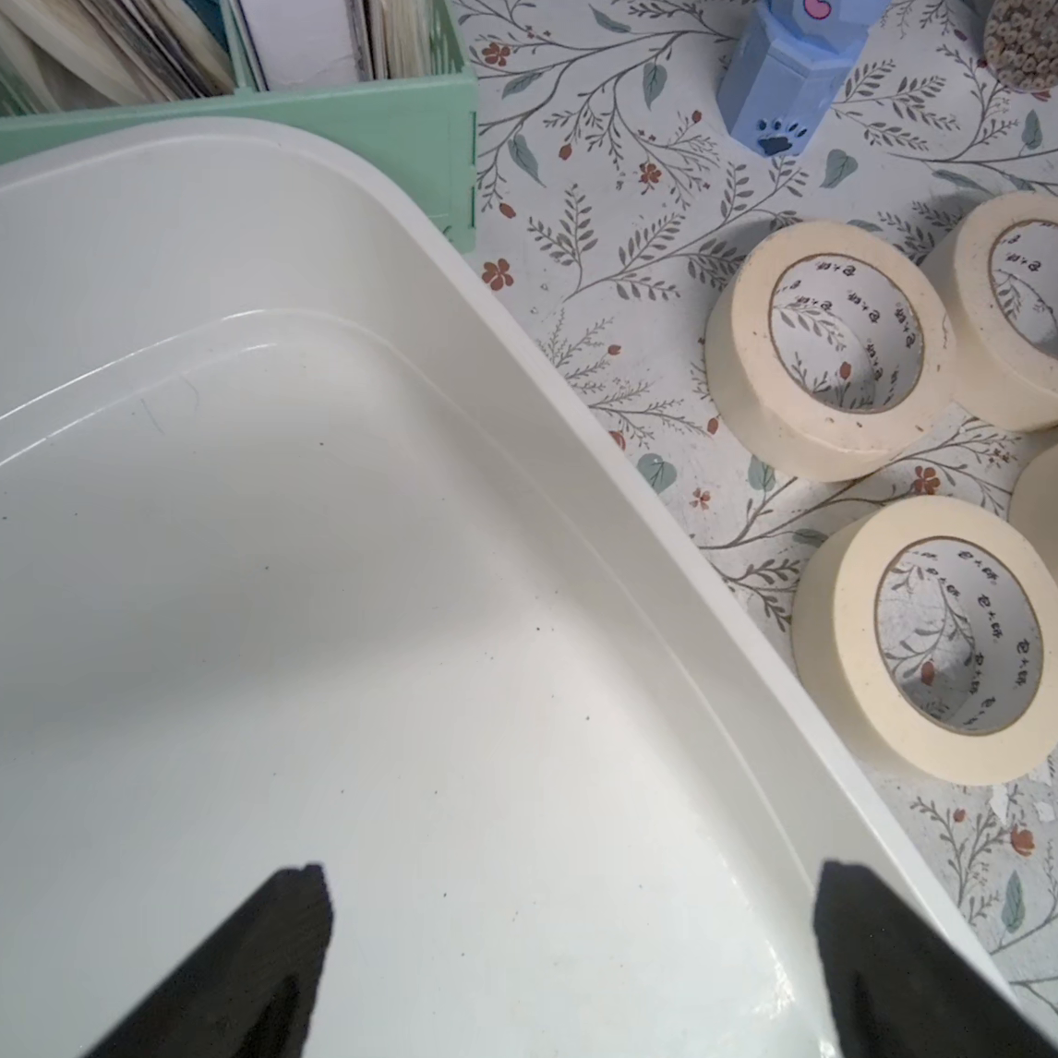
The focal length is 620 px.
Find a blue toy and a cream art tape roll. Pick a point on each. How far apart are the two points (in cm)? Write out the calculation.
Blue toy: at (801, 44), depth ≈ 31.0 cm
Cream art tape roll: at (826, 325), depth ≈ 33.9 cm
Gap across the image ≈ 12.5 cm
Depth gap = 33.9 - 31.0 = 2.9 cm
Total distance = √(gap across the image² + depth gap²) = √(12.5² + 2.9²) = 12.8 cm
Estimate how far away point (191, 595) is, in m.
0.255
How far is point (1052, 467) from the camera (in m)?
0.314
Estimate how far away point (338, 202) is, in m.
0.225
